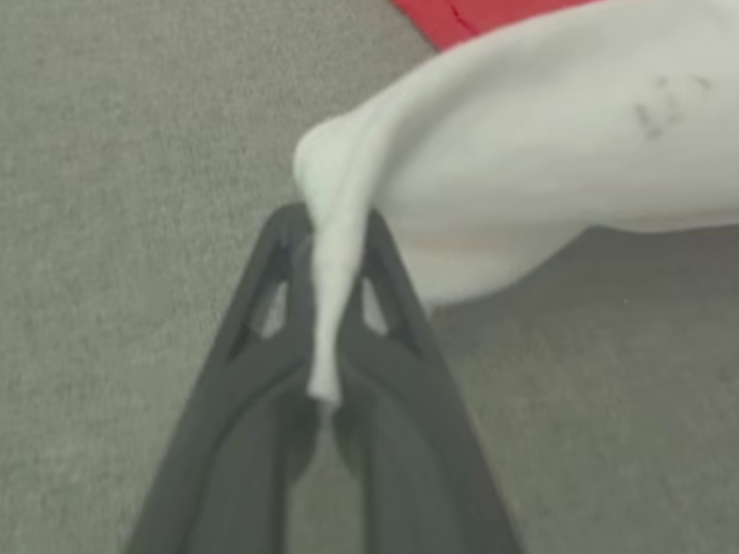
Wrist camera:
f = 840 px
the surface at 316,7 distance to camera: 25.6cm.
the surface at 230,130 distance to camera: 22.2cm.
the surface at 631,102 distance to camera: 11.0cm.
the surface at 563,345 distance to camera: 18.2cm.
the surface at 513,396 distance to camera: 17.6cm.
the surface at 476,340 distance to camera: 18.3cm.
